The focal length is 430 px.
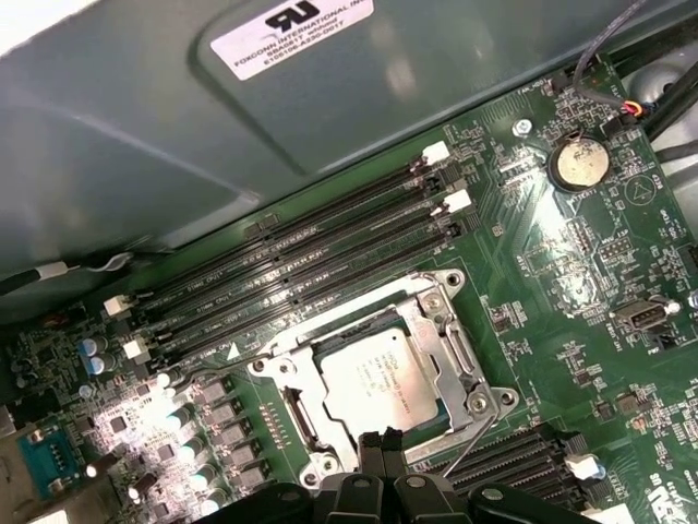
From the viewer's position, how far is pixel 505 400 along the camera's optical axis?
185 mm

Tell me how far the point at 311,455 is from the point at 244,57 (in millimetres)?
161

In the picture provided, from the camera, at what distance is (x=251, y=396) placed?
19.5cm

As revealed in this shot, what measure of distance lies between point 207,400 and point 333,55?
153 mm

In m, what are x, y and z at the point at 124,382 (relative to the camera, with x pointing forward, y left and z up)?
(0.201, 0.104, -0.053)

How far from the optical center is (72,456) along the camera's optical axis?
0.203 m

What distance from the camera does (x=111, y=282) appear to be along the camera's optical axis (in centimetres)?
20.0

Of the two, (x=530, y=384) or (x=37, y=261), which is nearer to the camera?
(x=37, y=261)

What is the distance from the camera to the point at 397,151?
18.3 cm

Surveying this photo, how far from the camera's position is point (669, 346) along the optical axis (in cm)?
16.9

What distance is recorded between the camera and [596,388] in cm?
18.0

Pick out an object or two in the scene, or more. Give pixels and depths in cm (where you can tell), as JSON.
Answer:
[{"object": "motherboard", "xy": [567, 284], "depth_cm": 18.0}, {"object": "cpu cover", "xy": [458, 352], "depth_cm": 17.9}, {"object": "thin wire locking lever", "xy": [480, 431]}, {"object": "coin cell battery", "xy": [578, 164], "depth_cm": 17.2}]

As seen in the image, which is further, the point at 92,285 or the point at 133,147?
the point at 92,285

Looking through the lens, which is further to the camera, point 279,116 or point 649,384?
point 649,384

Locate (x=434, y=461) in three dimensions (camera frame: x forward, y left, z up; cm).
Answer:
(18.7, -3.8, -8.4)

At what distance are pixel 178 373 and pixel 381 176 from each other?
127 mm

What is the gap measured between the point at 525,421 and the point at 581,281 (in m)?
0.064

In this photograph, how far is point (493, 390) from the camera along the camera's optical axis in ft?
0.601
